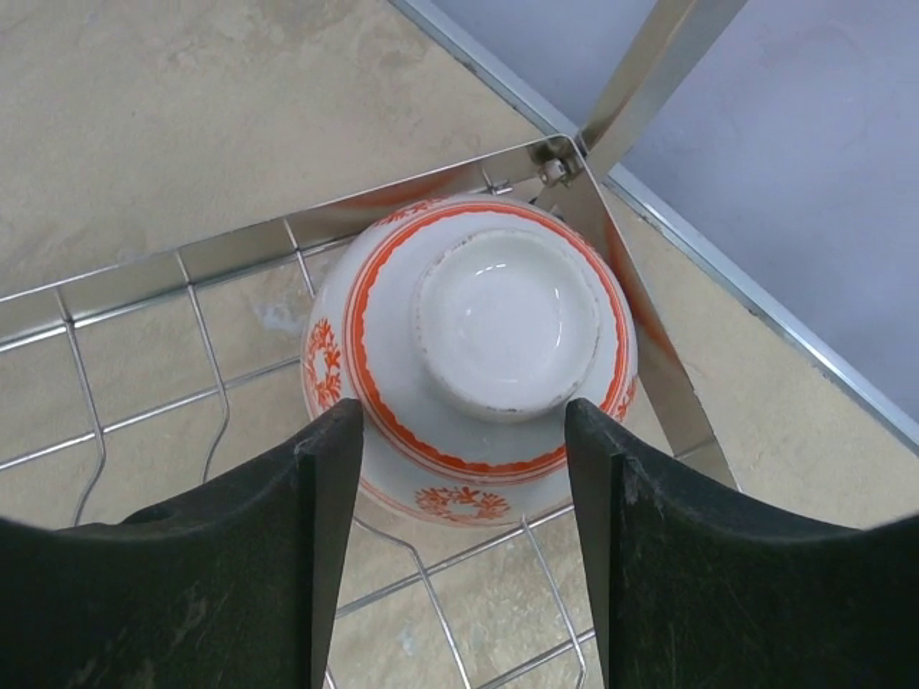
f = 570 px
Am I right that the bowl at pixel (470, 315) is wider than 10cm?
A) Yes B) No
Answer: B
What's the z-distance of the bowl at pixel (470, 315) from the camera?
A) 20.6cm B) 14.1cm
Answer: B
